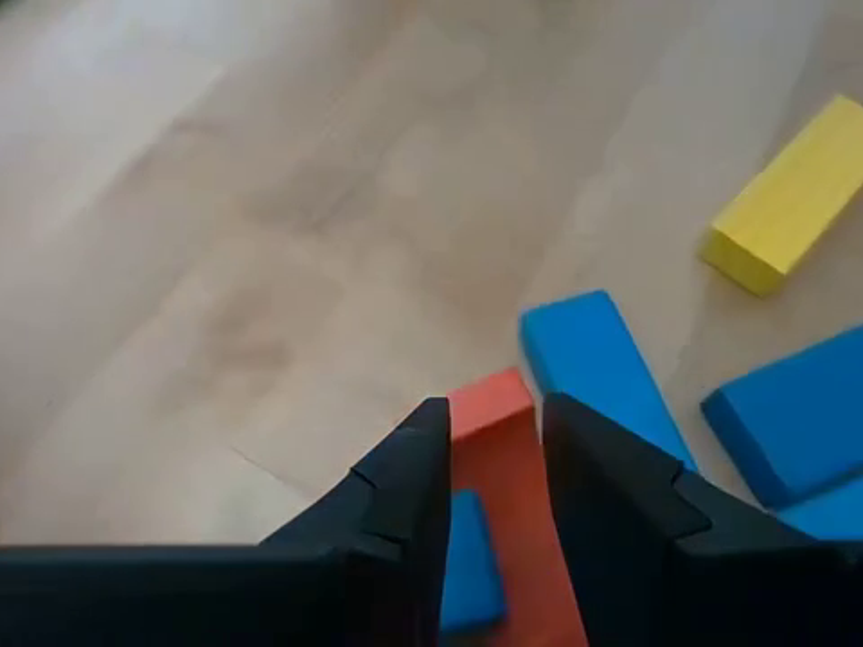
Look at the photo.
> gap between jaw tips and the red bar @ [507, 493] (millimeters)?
~22 mm
